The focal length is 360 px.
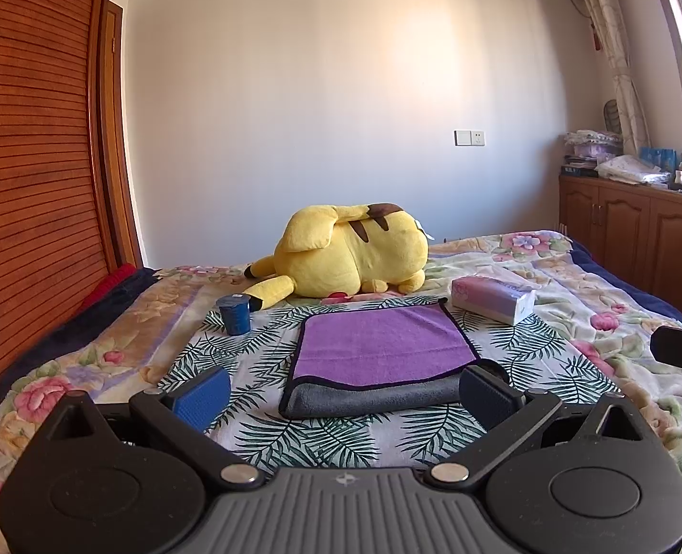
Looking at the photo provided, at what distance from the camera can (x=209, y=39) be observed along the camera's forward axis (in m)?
1.563

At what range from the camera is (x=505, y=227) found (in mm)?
1885

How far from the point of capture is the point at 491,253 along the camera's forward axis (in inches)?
42.93

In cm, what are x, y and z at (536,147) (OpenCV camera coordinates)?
(112.2, -75.6, 173.3)

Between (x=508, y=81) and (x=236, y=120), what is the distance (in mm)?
1528

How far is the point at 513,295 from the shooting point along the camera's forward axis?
594 mm

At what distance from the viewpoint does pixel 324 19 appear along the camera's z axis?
1.553 meters

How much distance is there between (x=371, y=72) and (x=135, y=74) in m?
1.382

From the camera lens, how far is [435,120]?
1721 millimetres

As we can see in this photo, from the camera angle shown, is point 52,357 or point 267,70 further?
point 267,70

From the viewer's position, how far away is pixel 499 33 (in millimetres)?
1544

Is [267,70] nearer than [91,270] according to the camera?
No

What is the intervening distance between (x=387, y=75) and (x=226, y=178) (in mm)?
1019

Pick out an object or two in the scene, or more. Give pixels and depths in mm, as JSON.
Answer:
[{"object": "yellow plush toy", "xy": [348, 252], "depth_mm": 864}, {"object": "bed", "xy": [631, 329], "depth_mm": 536}, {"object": "tissue pack", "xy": [492, 297], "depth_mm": 628}, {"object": "small blue pot", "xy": [234, 314], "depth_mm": 651}, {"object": "leaf-print cloth", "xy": [257, 348], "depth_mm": 614}, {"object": "towel", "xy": [382, 356], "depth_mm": 547}]

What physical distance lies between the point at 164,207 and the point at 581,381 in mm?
2058

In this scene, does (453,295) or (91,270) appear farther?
(91,270)

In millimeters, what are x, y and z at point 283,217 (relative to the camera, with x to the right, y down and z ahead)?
(-309, -321, 1881)

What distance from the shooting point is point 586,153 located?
151.3 cm
